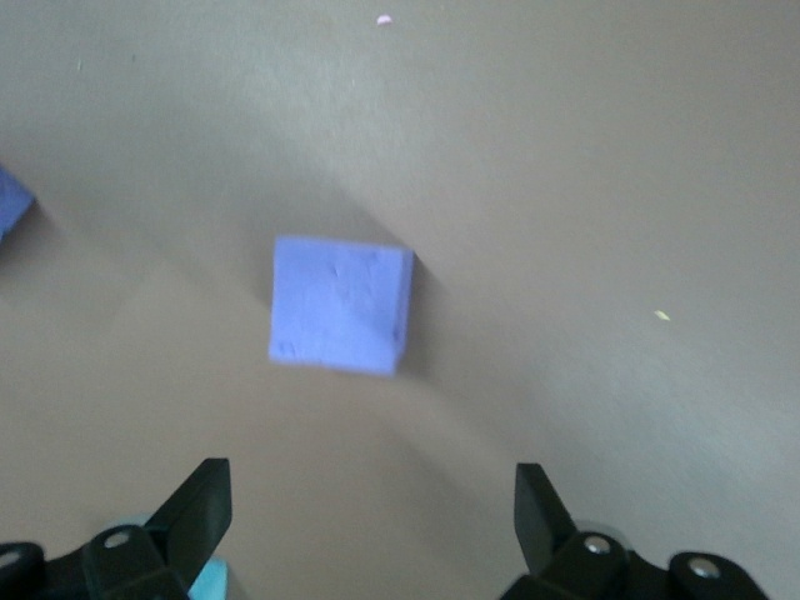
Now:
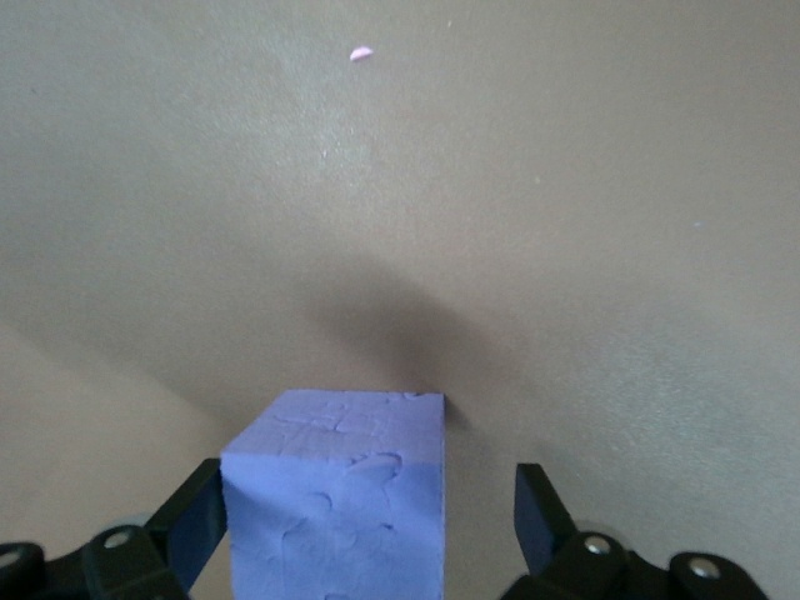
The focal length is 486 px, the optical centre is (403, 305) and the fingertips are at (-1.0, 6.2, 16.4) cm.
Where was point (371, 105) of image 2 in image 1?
[387, 55]
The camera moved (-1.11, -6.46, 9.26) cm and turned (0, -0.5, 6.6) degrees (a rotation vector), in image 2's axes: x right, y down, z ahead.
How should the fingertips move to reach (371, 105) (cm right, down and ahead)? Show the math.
Same point in image 1: (387, 55)
Lens distortion: small
With the camera's turn undone = (387, 55) rotated by (0, 0.5, -6.6) degrees = (363, 58)
Disparity in y = 58 − 105 = -47 px
Pixels from centre = 58 − 305 = -247 px
Depth = (focal length × move down − pixels from centre × move ahead) / disparity = (486 × (-6.46) − (-247) × 9.26) / (-47) = (-3139.56 − (-2287.22)) / (-47) = -852.34 / (-47) = 18.1 cm
Right of the camera = (x − centre x) × depth / focal length = (371 − 403) × 18.1 / 486 = -1.2 cm
Down from the camera = (y − centre y) × depth / focal length = (105 − 305) × 18.1 / 486 = -7.4 cm
Offset = (right, down, depth) − fingertips = (-1.2, -7.4, 18.1) − (-1.0, 6.2, 16.4) = (-0.2, -13.6, 1.7) cm
If I closed now, would that point be between the fingertips? no
